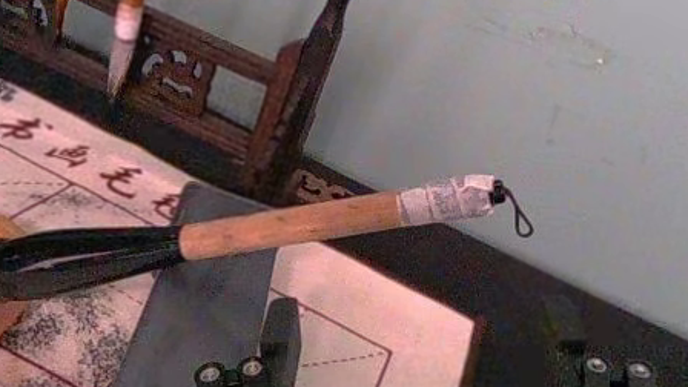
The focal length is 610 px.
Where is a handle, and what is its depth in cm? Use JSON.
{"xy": [463, 197], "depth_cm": 20.3}
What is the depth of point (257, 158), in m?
0.32
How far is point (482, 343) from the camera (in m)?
0.35
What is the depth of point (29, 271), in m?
0.21
